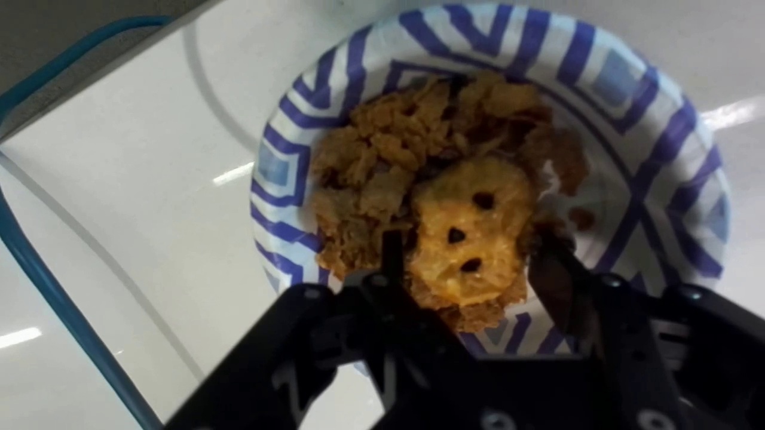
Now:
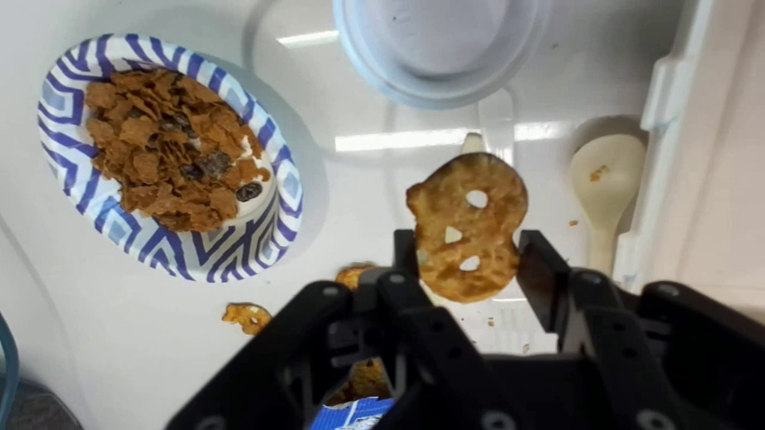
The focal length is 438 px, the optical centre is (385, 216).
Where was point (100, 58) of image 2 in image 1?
[351, 76]
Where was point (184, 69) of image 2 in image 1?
[515, 38]
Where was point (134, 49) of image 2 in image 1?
[416, 37]
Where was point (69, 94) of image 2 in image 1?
[295, 156]
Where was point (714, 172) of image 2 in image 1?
out of view
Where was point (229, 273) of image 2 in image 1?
hidden
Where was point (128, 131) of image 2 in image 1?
[373, 196]
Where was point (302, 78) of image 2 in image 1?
[672, 27]
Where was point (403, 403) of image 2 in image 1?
on the gripper
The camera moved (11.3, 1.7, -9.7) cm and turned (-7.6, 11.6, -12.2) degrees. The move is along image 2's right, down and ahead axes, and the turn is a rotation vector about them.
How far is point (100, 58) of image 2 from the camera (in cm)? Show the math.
Same point in image 1: (351, 76)
Lens distortion: small
Corrected for the turn = (351, 76) rotated by (7.6, -11.6, 12.2) degrees = (295, -11)
Disparity in x = 295 - 100 = 195 px
Pixels from centre = 295 - 385 = -90 px
Depth = (focal length × move right - pixels from centre × move ahead) / disparity = (438 × 11.3 - (-90) × (-9.7)) / 195 = (4949.4 - 873) / 195 = 4076.4 / 195 = 20.9 cm
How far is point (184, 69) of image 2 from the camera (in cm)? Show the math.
Same point in image 1: (515, 38)
Lens distortion: small
Corrected for the turn = (515, 38) rotated by (7.6, -11.6, 12.2) degrees = (469, 0)
Disparity in x = 469 - 184 = 285 px
Pixels from centre = 469 - 385 = 84 px
Depth = (focal length × move right - pixels from centre × move ahead) / disparity = (438 × 11.3 - 84 × (-9.7)) / 285 = (4949.4 - (-814.8)) / 285 = 5764.2 / 285 = 20.2 cm
